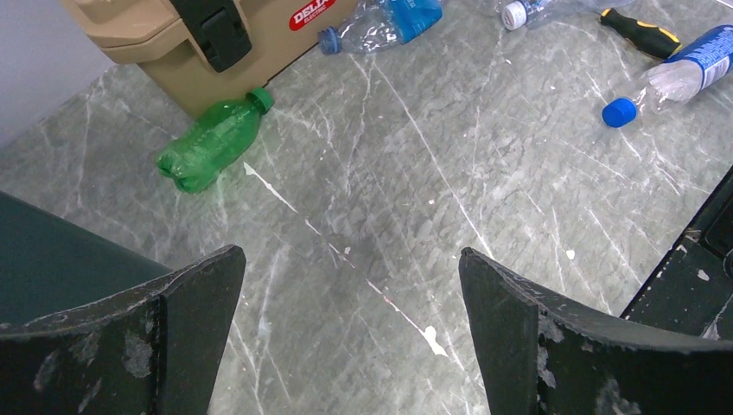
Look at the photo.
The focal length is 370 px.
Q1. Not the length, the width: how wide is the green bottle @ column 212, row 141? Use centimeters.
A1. roughly 6.2 centimeters

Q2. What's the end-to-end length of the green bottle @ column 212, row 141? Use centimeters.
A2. About 15.9 centimeters.

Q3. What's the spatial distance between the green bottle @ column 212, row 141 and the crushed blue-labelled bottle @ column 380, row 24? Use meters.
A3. Just about 0.272 meters.

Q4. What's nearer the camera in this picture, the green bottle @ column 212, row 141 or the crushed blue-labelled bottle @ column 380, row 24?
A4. That's the green bottle.

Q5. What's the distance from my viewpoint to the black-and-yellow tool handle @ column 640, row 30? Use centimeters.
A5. Its depth is about 46.8 centimeters.

